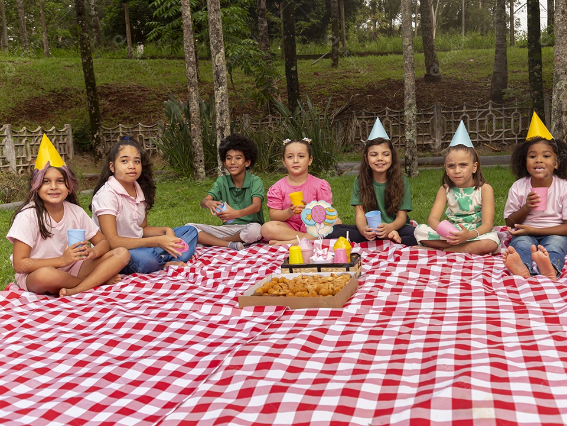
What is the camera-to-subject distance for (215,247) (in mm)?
5304

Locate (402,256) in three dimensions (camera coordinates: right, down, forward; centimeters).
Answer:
(91, 33, 432)

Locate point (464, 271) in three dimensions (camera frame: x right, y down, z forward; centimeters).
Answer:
(123, 40, 382)

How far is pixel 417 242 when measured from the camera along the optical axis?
4.82 meters

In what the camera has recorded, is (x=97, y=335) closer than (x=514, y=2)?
Yes

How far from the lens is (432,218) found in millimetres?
4416

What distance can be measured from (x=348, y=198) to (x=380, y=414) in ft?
19.3

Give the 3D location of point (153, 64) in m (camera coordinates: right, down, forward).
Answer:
(-5.18, -5.89, 22.66)

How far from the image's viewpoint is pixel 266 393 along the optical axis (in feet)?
7.00

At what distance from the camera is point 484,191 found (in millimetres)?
4375

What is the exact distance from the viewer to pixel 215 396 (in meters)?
2.16

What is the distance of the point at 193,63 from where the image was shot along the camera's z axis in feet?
33.6

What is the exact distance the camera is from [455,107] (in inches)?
606

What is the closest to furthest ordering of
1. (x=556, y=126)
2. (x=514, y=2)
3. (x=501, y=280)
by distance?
(x=501, y=280) < (x=556, y=126) < (x=514, y=2)

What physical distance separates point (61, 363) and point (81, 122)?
15771mm

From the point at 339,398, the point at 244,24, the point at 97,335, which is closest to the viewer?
the point at 339,398

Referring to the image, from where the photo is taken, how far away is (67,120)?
57.8 ft

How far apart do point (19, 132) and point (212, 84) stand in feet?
26.8

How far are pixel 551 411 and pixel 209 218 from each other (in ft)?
18.1

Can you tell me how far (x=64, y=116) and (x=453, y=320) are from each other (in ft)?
57.1

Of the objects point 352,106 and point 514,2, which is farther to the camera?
point 514,2

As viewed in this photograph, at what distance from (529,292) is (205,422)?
212cm

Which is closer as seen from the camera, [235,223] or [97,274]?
[97,274]
